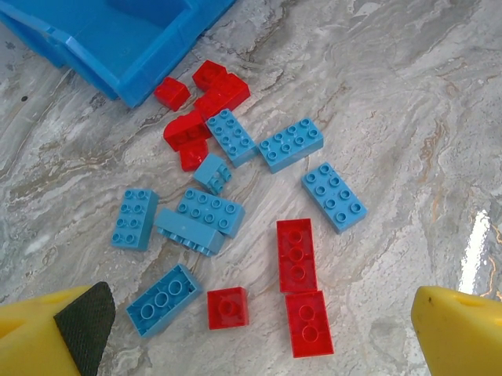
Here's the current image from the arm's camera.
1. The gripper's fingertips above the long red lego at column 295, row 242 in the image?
No.
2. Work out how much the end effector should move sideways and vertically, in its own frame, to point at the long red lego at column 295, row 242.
Move 1.3 inches right and 3.6 inches down.
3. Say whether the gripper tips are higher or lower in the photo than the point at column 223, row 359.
In the photo, the gripper tips appear higher than the point at column 223, row 359.
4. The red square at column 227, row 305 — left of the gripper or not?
Yes
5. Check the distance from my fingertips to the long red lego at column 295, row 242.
approx 7.4 inches
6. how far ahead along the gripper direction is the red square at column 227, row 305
5.1 inches or so.
